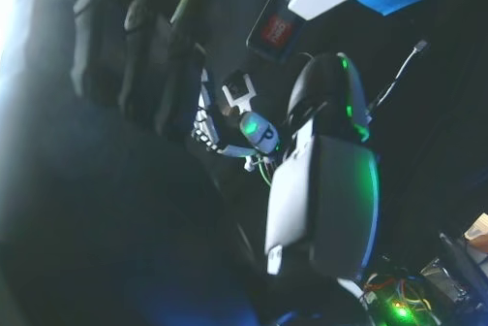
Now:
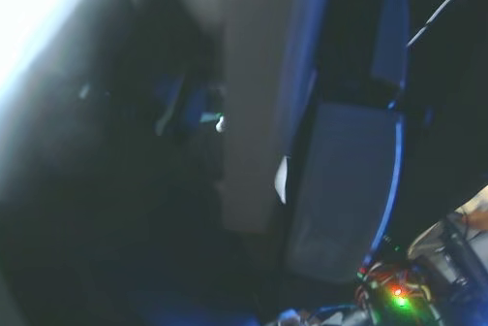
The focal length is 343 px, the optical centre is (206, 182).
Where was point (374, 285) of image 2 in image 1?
[372, 297]
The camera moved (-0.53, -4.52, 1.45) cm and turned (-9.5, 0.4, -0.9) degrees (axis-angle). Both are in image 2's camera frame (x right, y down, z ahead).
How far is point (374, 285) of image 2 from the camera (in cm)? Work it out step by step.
Match in image 1: (372, 297)
Lens distortion: too large to triangulate
Estimated depth: about 36.6 cm
